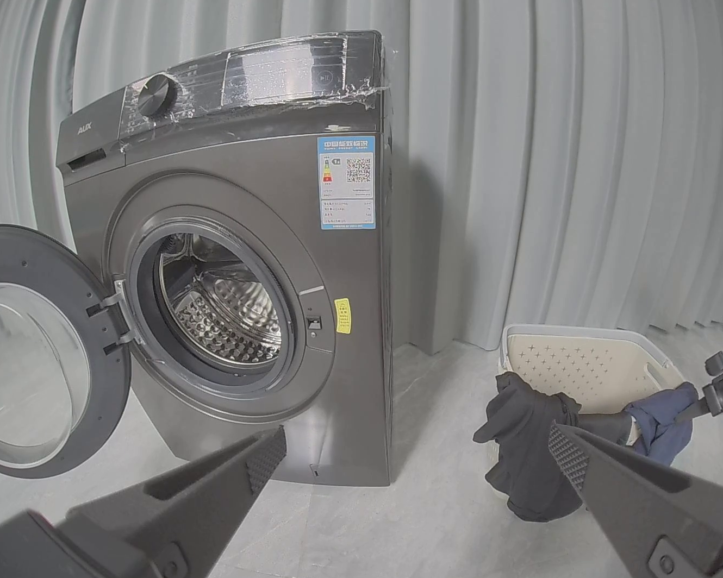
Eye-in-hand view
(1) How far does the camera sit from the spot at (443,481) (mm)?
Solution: 582 millimetres.
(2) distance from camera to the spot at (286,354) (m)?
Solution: 0.439 metres.
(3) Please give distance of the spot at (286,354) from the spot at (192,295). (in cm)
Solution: 47.6 centimetres.
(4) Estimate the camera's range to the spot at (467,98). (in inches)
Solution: 28.4 inches.
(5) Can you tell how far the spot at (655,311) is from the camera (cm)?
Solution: 94.0 centimetres.
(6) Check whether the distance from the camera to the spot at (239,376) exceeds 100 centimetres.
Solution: No.
